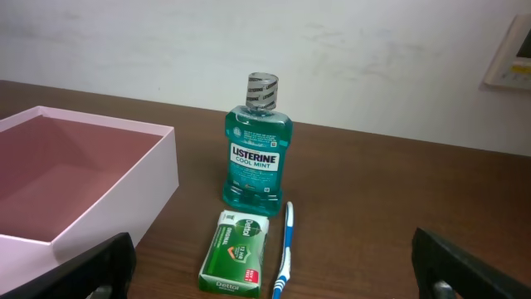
How far are the fingers' ends from the blue toothbrush @ (283, 278) (inches)?
The blue toothbrush @ (283, 278) lies roughly 7.5 inches from the fingertips.
The box @ (89, 179), left or right of the fingertips, and how much (inches)?
To be in line with the box @ (89, 179), the fingertips should slide 9.8 inches to the left.
gripper to the green soap @ (231, 269) move?? left right up down fwd back
In inches, please.
Relative to the gripper's fingertips, the green soap @ (231, 269) is positioned 1.2 inches to the left, 5.2 inches down and 4.2 inches forward.
What's the along-axis gap between the gripper tips and the box @ (89, 179) (inches)?
Moving straight along its axis, the tool tip reaches the level of the box @ (89, 179) after 9.9 inches.
